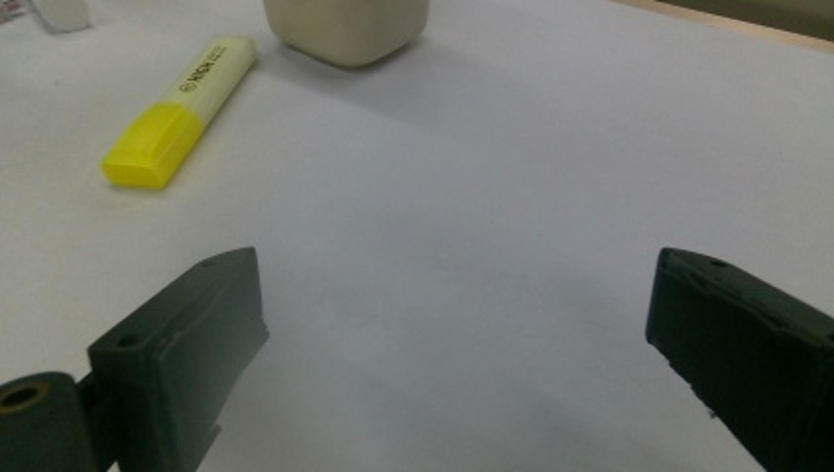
the yellow highlighter grasp width (m) = 0.02
the yellow highlighter depth estimate (m) = 0.17
